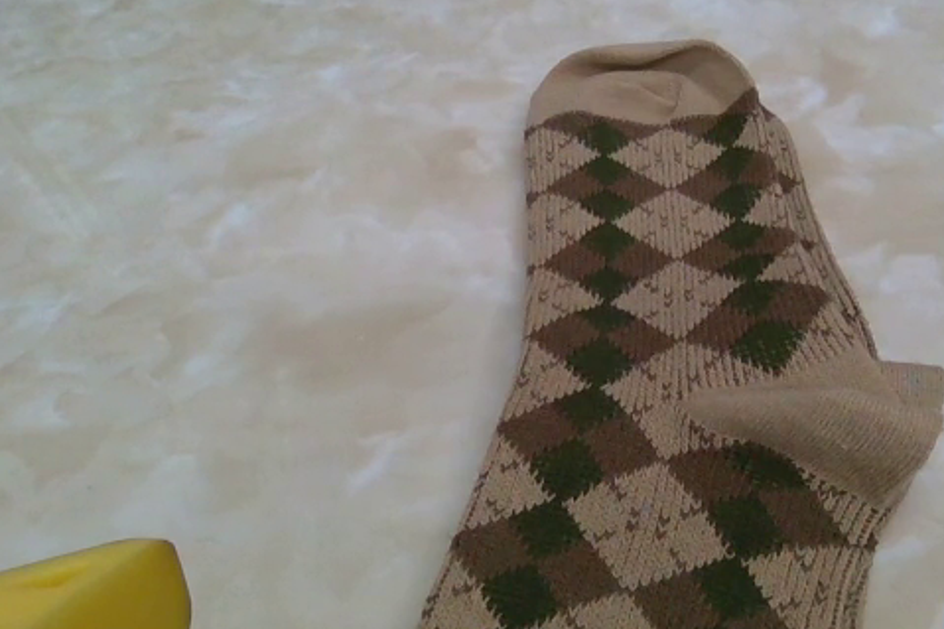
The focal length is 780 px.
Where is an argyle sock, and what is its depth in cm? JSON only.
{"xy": [647, 596], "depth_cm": 15.1}
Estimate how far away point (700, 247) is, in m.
0.215
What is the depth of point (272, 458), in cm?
18.7
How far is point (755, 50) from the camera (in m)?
0.300
